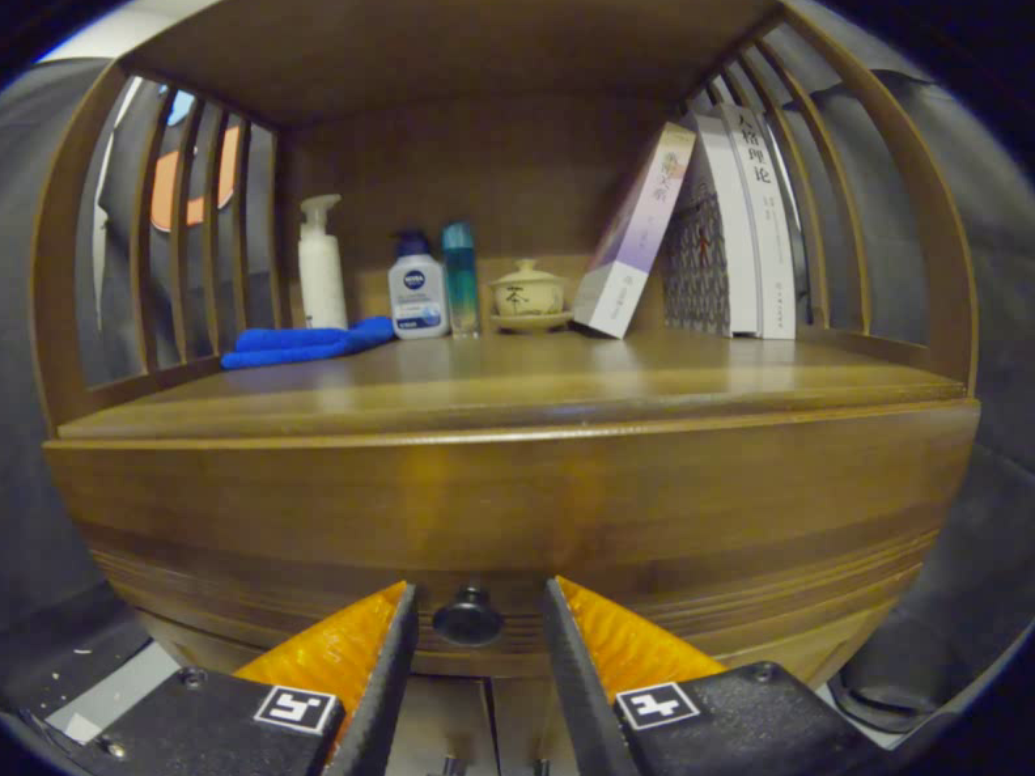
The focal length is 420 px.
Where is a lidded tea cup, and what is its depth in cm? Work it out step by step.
Pixel: (530, 293)
Edge pixels: (492, 298), (564, 294)
Size in the image = sqrt((564 - 492)^2 + (298 - 294)^2) = 72 px
Real size ≈ 7.1 cm
Distance from the camera = focal length * real size / size in the image = 420 * 7.1 / 72 = 41.4 cm
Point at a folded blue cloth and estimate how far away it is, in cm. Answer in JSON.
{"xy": [306, 343], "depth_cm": 34.9}
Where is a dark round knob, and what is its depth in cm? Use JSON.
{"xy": [469, 618], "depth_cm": 13.0}
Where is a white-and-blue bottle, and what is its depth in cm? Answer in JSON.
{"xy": [418, 289], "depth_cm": 43.2}
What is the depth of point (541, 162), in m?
0.398
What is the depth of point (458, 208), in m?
0.429
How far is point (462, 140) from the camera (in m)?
0.394
